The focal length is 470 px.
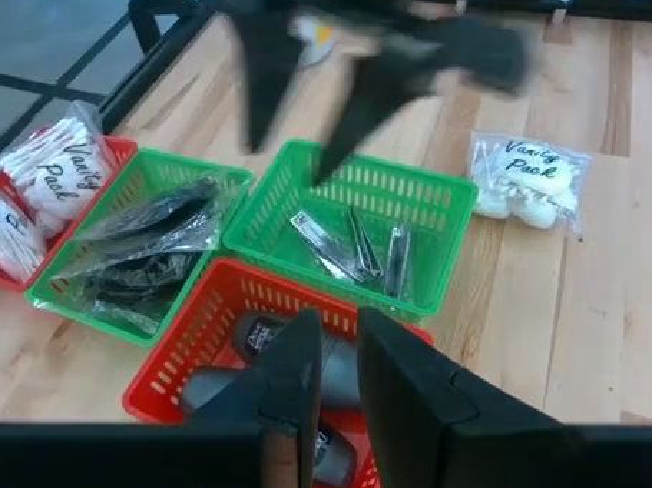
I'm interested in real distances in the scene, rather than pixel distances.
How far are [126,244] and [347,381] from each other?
169 millimetres

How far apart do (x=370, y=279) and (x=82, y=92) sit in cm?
207.6

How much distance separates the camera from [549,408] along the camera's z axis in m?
0.30

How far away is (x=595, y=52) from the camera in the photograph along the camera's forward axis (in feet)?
1.62

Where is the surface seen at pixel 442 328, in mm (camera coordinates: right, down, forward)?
(81, 60, 334)

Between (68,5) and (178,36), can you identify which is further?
(68,5)

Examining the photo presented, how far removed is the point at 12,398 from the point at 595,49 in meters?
0.62

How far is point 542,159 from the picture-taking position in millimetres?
377

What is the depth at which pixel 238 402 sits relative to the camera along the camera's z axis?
0.203 feet

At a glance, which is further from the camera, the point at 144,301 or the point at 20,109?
the point at 20,109

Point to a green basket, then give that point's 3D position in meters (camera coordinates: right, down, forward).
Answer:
[442,212], at (0.087, -0.024, 0.358)

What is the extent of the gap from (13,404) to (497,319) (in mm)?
354

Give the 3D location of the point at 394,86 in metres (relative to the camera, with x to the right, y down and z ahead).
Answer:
(0.029, -0.068, 0.201)

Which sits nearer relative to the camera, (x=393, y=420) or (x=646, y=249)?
(x=393, y=420)

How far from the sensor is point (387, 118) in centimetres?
22.0

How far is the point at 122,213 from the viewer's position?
317 mm

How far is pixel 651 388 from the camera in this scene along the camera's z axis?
0.987ft

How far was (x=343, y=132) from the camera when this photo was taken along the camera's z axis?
219 millimetres
